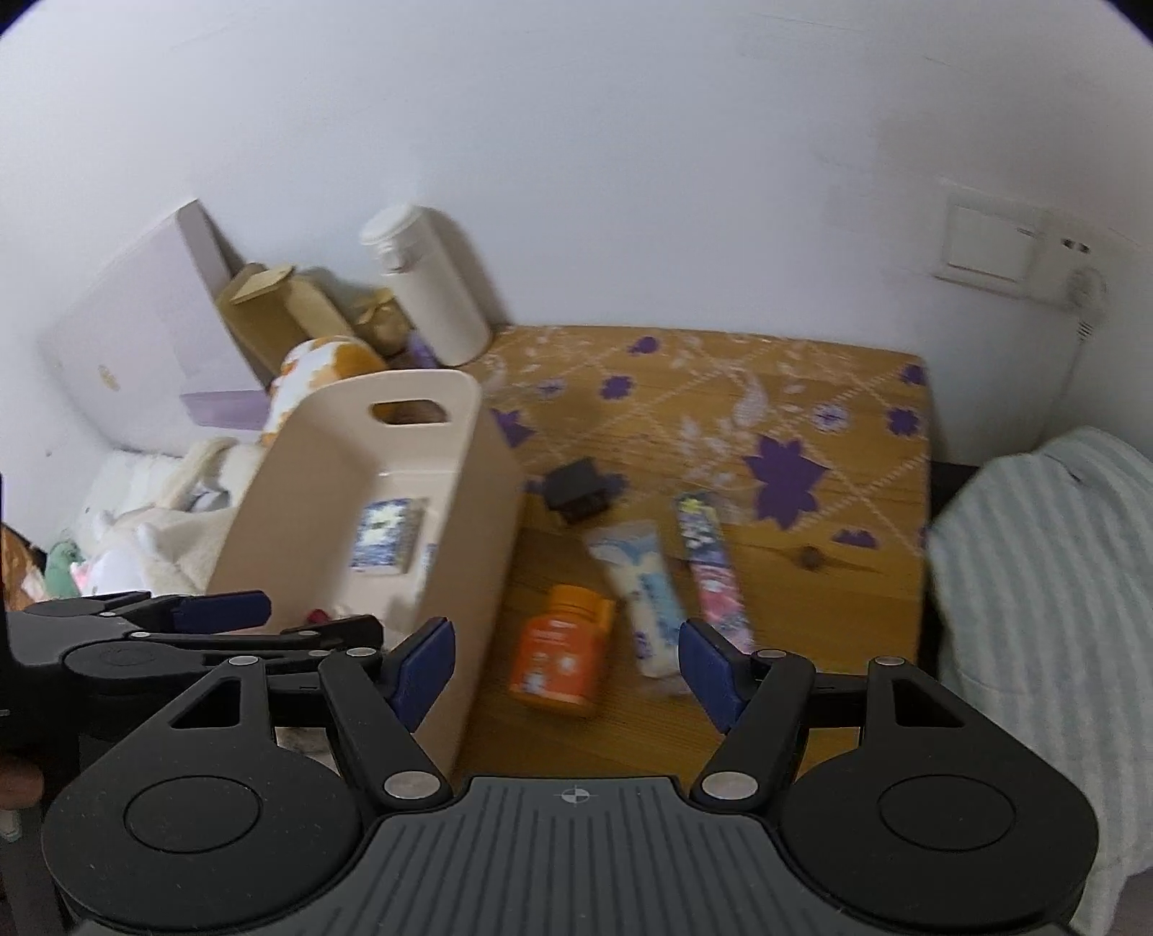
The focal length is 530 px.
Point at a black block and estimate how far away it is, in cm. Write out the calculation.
Pixel: (577, 490)
Endpoints: (545, 503), (604, 480)
Size in pixels = sqrt((604 - 545)**2 + (503 - 480)**2) = 63 px
True size ~ 4.5 cm
Depth = focal length * true size / size in pixels = 530 * 4.5 / 63 = 37.9 cm
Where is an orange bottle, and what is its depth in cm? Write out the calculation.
Pixel: (563, 649)
Endpoints: (549, 711), (578, 586)
Size in pixels = sqrt((578 - 549)**2 + (711 - 586)**2) = 128 px
True size ~ 8.1 cm
Depth = focal length * true size / size in pixels = 530 * 8.1 / 128 = 33.5 cm
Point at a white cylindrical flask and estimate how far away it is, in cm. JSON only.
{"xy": [426, 289], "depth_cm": 45.1}
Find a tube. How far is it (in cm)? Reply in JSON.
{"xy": [642, 591], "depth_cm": 33.6}
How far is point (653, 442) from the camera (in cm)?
41.4
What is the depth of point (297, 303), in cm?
54.8
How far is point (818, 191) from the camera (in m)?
0.300
